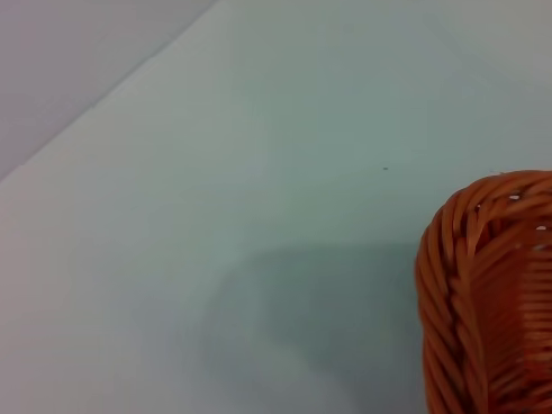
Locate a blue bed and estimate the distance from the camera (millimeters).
can't see any blue bed

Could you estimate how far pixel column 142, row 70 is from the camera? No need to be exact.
~381 mm

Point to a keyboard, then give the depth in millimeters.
not found

